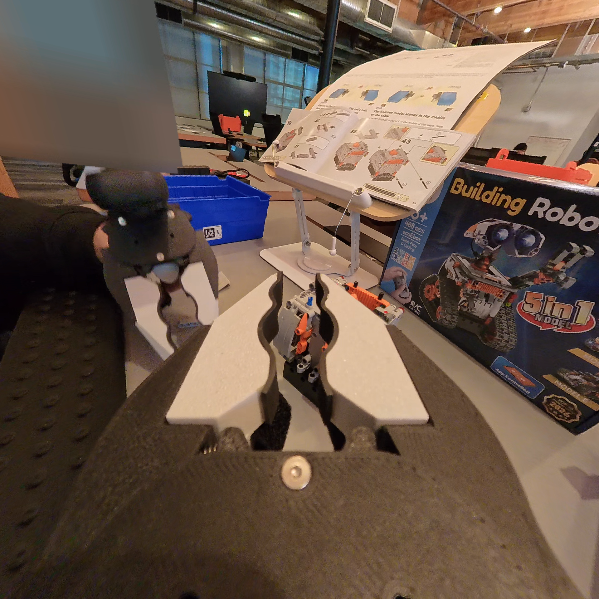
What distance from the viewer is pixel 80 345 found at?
0.27 meters

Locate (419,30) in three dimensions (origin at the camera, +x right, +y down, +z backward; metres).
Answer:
(2.328, -5.214, -4.864)

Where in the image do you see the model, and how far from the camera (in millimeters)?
(293, 327), 247 millimeters

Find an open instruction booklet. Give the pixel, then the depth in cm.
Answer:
[372, 152], 37.6 cm

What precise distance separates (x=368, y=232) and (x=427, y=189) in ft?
1.52

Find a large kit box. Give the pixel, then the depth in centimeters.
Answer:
(502,275), 30.4 centimeters

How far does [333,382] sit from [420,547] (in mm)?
37

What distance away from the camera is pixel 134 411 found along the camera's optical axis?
0.06 meters

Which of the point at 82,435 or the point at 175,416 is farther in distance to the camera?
the point at 82,435

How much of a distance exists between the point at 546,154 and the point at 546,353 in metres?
7.03

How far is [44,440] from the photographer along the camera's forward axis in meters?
0.19

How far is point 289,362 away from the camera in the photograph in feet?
0.91

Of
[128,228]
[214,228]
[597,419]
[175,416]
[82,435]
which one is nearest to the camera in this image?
[175,416]

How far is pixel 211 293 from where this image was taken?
10.00 inches

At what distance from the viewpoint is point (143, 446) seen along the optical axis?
5.7cm

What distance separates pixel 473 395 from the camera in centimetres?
30.5

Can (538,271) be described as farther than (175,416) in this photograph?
Yes

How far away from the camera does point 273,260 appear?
525 mm

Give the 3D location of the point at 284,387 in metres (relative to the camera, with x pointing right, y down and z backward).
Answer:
(-0.017, 0.098, -0.280)

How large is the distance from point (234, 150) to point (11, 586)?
173.2cm

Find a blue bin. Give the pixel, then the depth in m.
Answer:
(223, 207), 0.514 m
